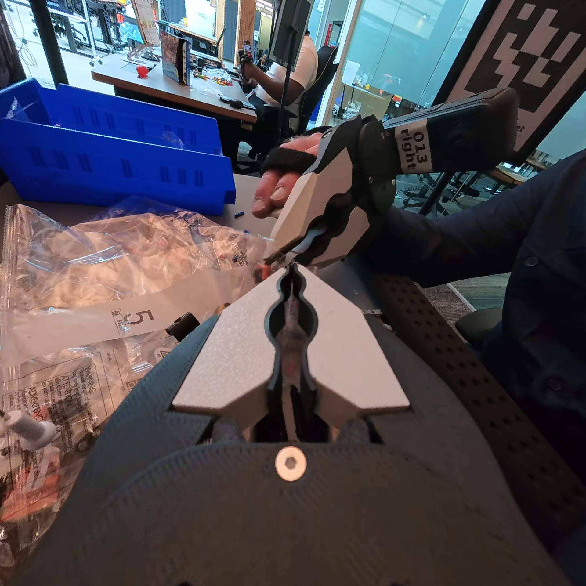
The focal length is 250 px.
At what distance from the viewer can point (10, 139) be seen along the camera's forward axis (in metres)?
0.281

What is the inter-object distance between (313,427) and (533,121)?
76.2cm

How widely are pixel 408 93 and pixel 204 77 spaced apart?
9.381 ft

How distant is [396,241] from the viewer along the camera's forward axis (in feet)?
1.201

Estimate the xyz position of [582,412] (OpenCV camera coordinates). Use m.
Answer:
(0.330, 0.136, 0.281)

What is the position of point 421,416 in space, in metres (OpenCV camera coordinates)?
(0.032, 0.031, 0.061)

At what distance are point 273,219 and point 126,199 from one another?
236 mm

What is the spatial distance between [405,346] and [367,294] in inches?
12.44

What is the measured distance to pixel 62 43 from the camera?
4044mm

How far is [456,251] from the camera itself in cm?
38.3

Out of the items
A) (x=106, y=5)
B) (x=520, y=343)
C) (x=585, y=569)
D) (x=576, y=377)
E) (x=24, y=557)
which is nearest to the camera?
(x=24, y=557)

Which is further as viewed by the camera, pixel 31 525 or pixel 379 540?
pixel 31 525

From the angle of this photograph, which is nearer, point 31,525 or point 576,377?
point 31,525

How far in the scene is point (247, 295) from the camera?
106mm

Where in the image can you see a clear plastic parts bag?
(127, 269)

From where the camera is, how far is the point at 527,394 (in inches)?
13.03

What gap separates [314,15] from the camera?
4.064 meters

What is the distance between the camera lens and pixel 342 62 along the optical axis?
3291mm
